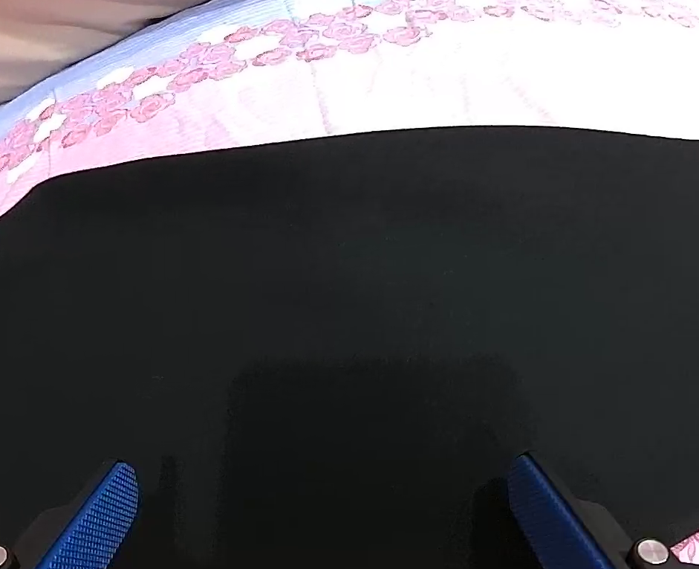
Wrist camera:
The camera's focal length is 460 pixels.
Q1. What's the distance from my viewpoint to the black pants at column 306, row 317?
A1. approx. 15.5 cm

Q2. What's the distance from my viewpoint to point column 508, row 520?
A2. approx. 10.9 cm

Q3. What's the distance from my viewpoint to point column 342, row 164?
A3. approx. 19.9 cm

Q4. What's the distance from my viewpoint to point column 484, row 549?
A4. approx. 10.5 cm

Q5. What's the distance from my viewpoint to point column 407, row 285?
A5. approx. 15.9 cm

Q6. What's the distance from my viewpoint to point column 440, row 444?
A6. approx. 12.5 cm

